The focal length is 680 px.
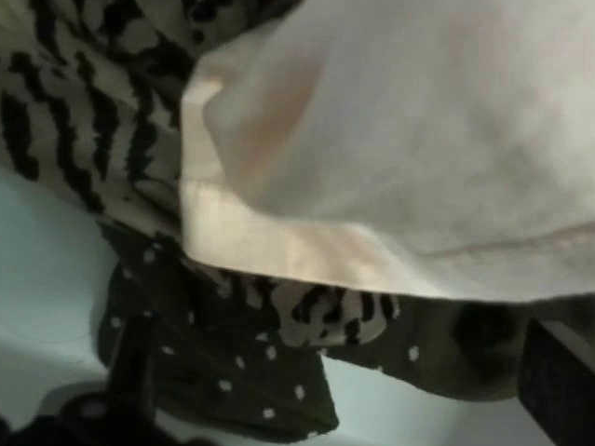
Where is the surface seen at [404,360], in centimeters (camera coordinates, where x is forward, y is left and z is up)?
(19.8, -3.0, -3.9)

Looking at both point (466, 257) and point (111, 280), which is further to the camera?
point (111, 280)

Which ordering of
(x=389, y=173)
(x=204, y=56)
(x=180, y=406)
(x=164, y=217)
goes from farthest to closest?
(x=180, y=406) > (x=164, y=217) > (x=204, y=56) > (x=389, y=173)

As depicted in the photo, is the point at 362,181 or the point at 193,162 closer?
the point at 362,181

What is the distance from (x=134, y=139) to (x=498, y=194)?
0.312 feet

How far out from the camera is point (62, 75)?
0.480ft

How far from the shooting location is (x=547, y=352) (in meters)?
0.16

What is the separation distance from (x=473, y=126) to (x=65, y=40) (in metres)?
0.09

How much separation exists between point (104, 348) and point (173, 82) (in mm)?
104

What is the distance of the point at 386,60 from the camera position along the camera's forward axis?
8.7 centimetres

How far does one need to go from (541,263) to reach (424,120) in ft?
0.10

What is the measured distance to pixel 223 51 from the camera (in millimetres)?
135

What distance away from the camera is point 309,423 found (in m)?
0.21

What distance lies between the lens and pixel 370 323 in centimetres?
17.9

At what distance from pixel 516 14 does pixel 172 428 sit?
0.17 m

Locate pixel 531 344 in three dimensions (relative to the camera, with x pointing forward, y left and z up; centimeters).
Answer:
(16.4, -5.3, -2.8)

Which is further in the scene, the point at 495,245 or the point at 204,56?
the point at 204,56

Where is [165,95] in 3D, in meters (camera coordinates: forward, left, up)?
(0.153, 0.030, 0.029)

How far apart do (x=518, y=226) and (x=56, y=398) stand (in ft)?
0.55

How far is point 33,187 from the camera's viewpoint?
0.667ft

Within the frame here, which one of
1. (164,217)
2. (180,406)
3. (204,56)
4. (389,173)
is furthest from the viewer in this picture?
(180,406)

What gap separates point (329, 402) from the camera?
0.22 m

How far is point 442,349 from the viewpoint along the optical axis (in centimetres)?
19.8
